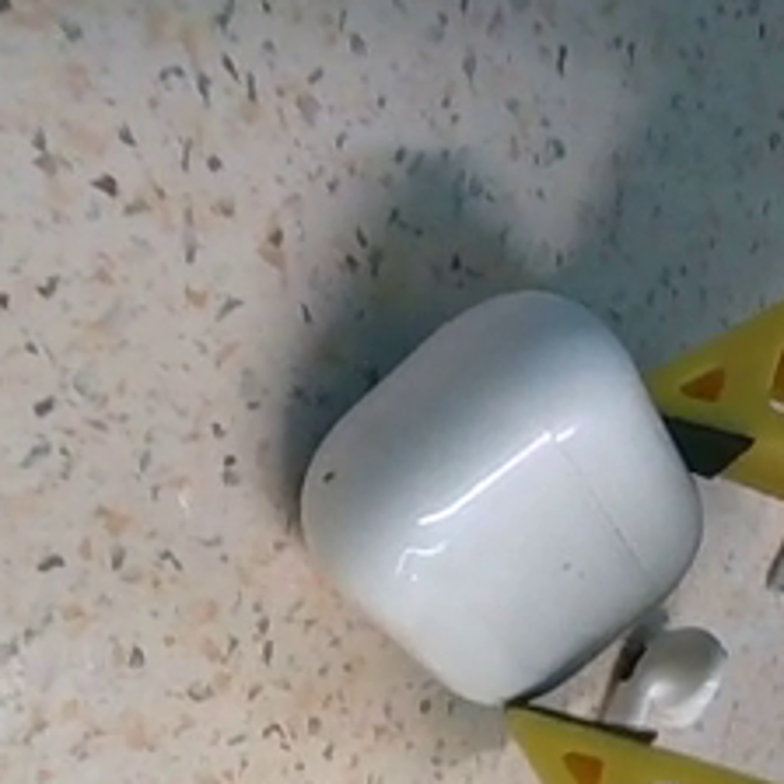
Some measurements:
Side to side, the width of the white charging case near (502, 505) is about 4.3 centimetres.
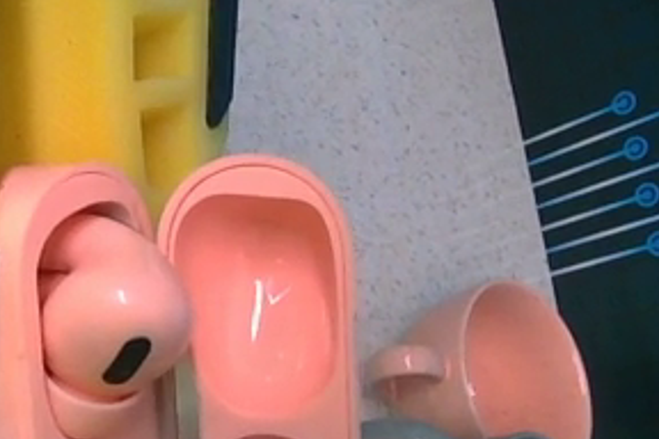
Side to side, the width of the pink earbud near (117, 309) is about 1.4 centimetres.
